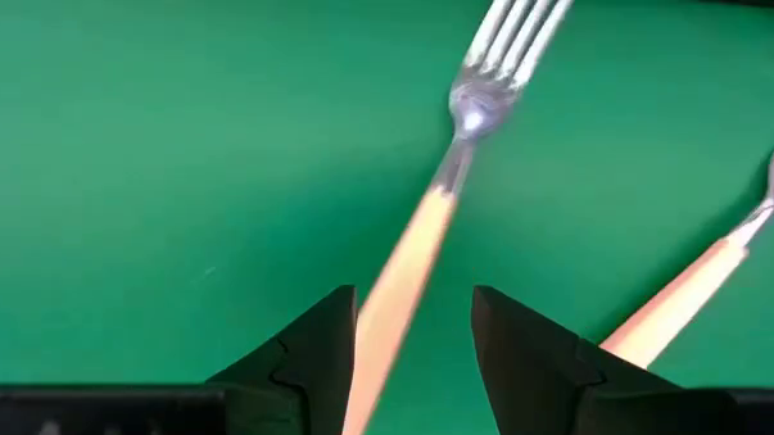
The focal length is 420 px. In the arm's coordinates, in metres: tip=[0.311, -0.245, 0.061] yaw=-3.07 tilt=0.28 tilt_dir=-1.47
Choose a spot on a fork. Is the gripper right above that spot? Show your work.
Fork: at (407, 257)
Spot straight below the gripper: (397, 263)
Offset right in the image ≈ 0.004 m
Offset up in the image ≈ 0.003 m
Image right, in the arm's axes = (cos(yaw), sin(yaw)) = (cos(-3.07), sin(-3.07)) = (-0.997, -0.072)
Image up, in the arm's axes = (-sin(yaw), cos(yaw)) = (0.072, -0.997)
Move = offset right × image right + offset up × image up = 0.004 × (-0.997, -0.072) + 0.003 × (0.072, -0.997) = (-0.004, -0.003) m
Target = tip + move = (0.311, -0.245) + (-0.004, -0.003) = (0.307, -0.248) m
Distance to move = √((-0.004)² + (-0.003)²) = 0.005 m
Lined up (within 0.02 m)? 0.005 < 0.02, so yes
